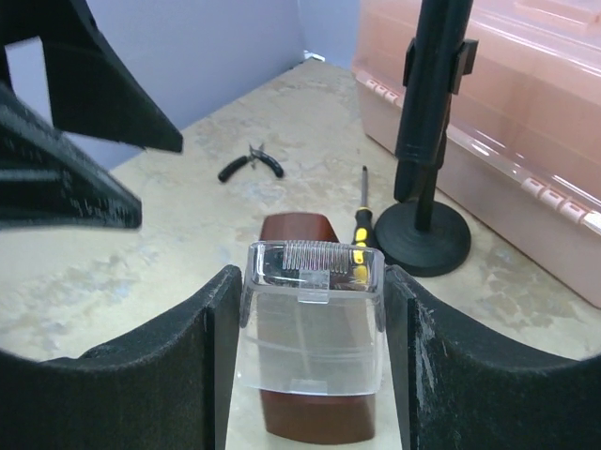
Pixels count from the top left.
Q1. Order the spot at column 139, row 268 and the spot at column 470, row 407 by distance to the camera: which is closest?
A1. the spot at column 470, row 407

Q2. distance from the spot at column 139, row 268 to the spot at column 591, row 202?
A2. 18.4 in

Q3. What distance is the spot at column 260, row 125 from the camera at?
A3. 26.7 in

